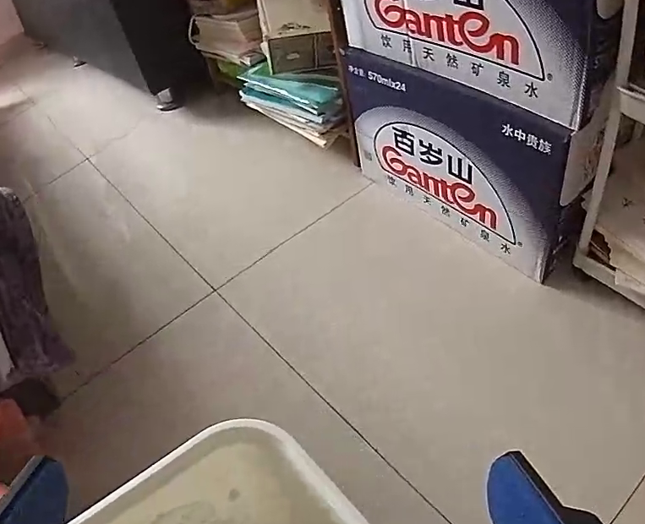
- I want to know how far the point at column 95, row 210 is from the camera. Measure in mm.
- 952 mm.
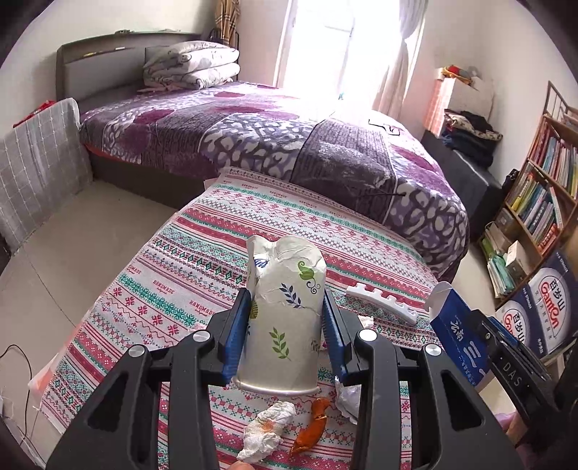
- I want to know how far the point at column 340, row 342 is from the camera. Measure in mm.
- 76 mm.
